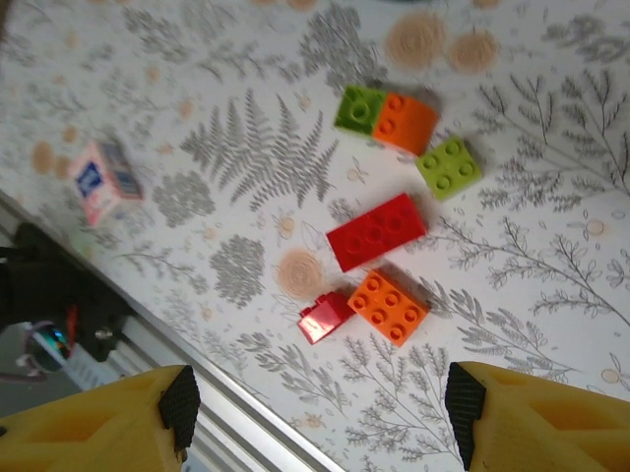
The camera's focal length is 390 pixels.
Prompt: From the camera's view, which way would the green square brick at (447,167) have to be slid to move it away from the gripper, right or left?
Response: right

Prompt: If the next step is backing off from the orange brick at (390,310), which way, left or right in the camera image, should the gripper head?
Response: left

